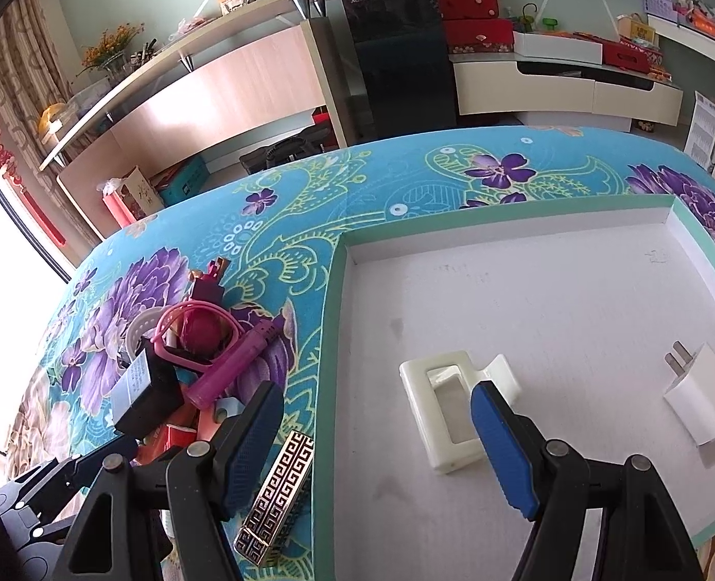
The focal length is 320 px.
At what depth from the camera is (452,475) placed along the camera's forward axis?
0.127 metres

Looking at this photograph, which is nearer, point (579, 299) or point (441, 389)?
point (441, 389)

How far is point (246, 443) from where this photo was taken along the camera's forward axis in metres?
0.079

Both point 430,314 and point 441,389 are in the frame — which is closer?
point 441,389

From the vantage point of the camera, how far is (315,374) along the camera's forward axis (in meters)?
0.188

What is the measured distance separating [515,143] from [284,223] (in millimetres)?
253

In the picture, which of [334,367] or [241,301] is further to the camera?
[241,301]

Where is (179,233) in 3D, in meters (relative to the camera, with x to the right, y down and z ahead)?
(-0.226, -0.074, 0.350)

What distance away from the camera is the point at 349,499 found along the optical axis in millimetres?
132

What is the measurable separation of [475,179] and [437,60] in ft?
3.205

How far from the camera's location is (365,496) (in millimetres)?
132

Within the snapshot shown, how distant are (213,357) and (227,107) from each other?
138.2 cm

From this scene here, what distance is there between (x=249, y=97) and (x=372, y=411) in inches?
56.16

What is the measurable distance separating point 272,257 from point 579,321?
23.9 centimetres

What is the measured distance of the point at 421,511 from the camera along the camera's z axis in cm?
12.0

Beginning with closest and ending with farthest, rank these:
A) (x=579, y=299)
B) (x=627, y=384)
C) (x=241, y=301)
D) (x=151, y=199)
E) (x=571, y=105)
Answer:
1. (x=627, y=384)
2. (x=579, y=299)
3. (x=241, y=301)
4. (x=571, y=105)
5. (x=151, y=199)

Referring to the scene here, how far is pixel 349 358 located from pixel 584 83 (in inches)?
57.47

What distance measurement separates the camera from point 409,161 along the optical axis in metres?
0.297

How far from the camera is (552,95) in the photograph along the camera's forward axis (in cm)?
92.4

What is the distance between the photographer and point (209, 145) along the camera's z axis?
4.322ft

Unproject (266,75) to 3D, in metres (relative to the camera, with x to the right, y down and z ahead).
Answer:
(-0.392, -0.905, 1.068)

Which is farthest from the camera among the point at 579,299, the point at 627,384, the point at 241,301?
the point at 241,301

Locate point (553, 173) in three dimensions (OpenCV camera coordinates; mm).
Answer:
(182, -113, 240)
